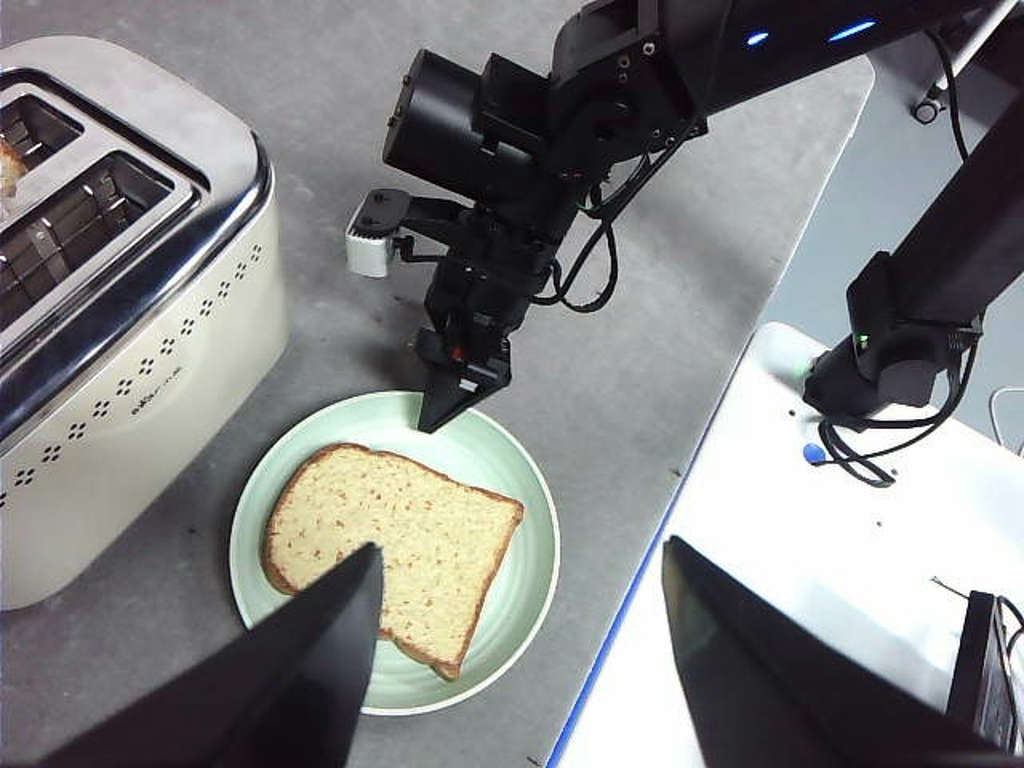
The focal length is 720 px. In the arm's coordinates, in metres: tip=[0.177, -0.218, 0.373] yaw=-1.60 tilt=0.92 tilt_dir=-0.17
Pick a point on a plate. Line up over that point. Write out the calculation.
Plate: at (536, 528)
Where the gripper would land: (423, 754)
Offset right in the picture ≈ 0.064 m
Offset up in the picture ≈ 0.131 m
Picture right, in the arm's axes = (cos(yaw), sin(yaw)) = (cos(-1.60), sin(-1.60)) = (-0.029, -1.000)
Picture up, in the arm's axes = (-sin(yaw), cos(yaw)) = (1.000, -0.029)
Move = offset right × picture right + offset up × picture up = 0.064 × (-0.029, -1.000) + 0.131 × (1.000, -0.029) = (0.129, -0.068) m
Goal = tip + move = (0.177, -0.218) + (0.129, -0.068) = (0.306, -0.286) m
Length of the move = √(0.129² + (-0.068)²) = 0.146 m
Already lined up (within 0.02 m)? 0.146 ≥ 0.02, so no
